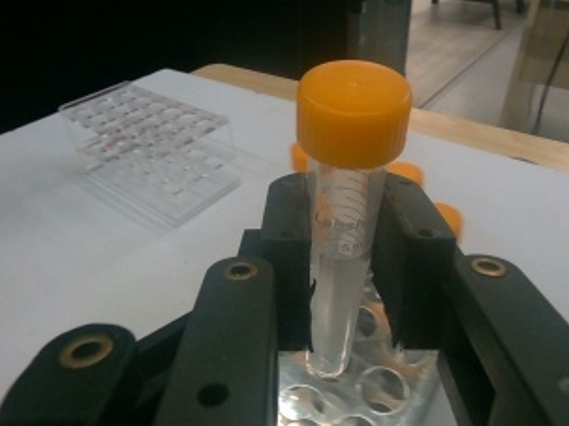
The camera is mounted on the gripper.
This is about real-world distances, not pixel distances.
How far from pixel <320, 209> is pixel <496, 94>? Approx. 2.456 metres
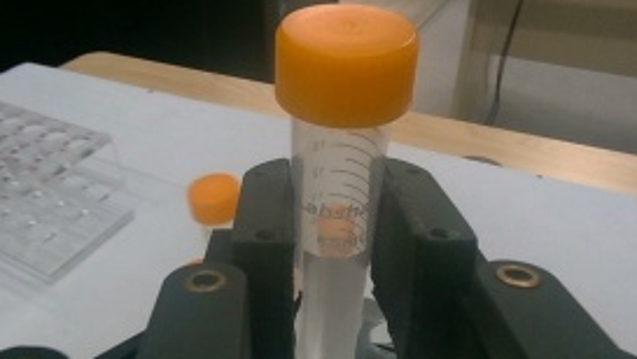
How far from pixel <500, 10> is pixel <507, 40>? Approx. 0.087 metres
